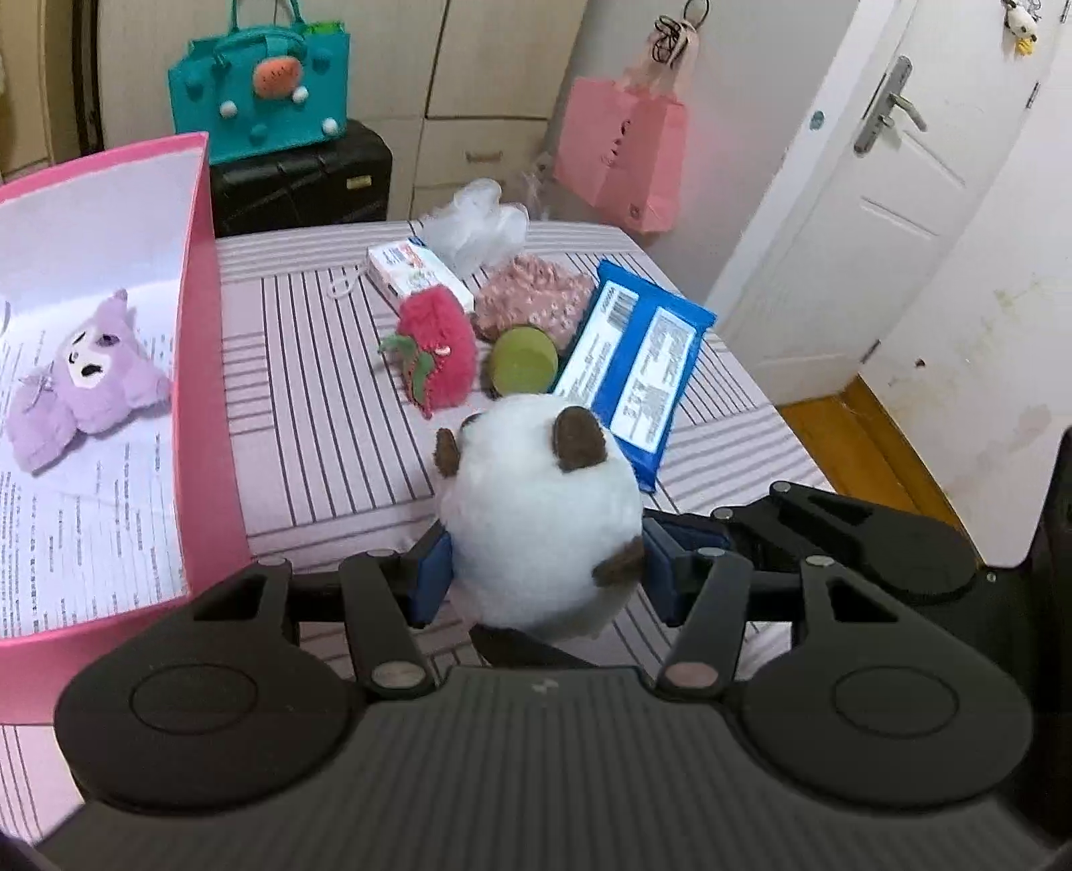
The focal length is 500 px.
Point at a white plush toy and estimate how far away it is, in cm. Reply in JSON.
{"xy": [536, 508], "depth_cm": 13.0}
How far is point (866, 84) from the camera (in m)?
0.563
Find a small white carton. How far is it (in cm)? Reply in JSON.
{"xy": [416, 267], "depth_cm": 31.9}
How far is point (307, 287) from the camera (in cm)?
31.4
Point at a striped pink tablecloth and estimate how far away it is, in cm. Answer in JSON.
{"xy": [321, 401], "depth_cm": 25.9}
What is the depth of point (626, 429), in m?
0.283
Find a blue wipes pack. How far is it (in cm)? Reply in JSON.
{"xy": [637, 362], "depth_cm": 29.9}
